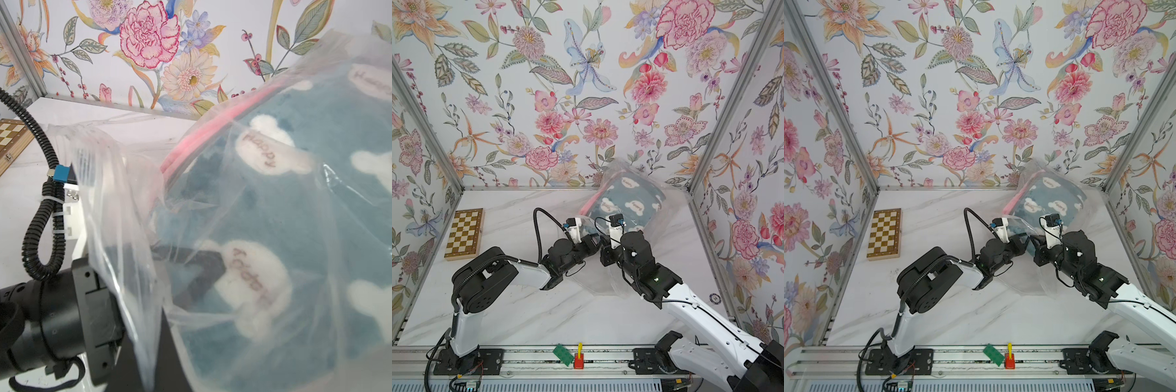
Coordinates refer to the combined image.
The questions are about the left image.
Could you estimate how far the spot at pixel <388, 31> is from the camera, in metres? Maybe 0.424m.
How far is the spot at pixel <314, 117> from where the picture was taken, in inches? It's about 8.9in away.
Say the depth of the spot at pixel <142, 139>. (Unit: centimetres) About 51.9cm from the camera.
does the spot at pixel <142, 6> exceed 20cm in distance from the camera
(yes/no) Yes.
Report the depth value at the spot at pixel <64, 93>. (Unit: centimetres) 67.0cm, roughly.
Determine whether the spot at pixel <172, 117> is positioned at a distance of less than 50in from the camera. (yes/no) Yes.
